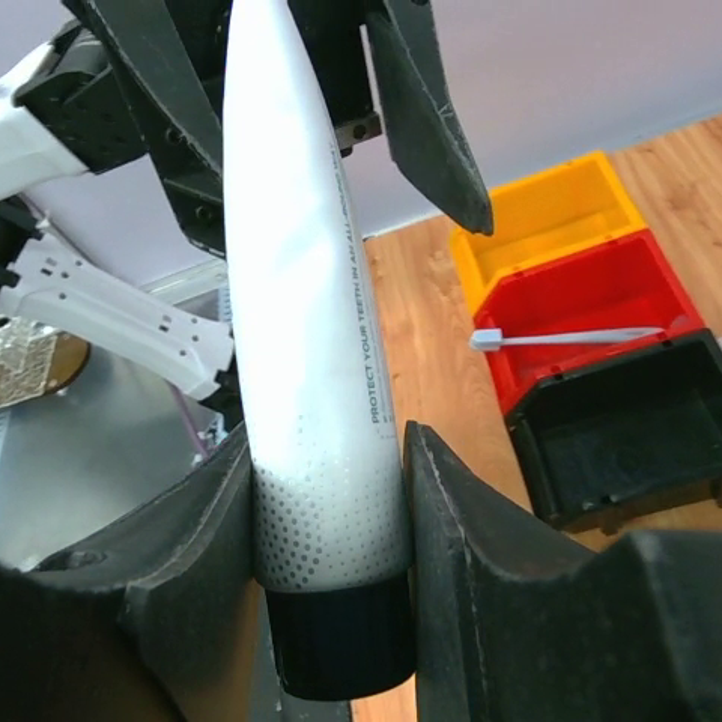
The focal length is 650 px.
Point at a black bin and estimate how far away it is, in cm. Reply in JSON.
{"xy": [640, 436], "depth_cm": 56.7}
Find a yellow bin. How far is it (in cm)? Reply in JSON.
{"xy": [564, 209], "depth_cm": 71.0}
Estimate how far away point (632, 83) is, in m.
0.75
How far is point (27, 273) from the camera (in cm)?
51.0
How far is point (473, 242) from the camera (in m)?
0.73
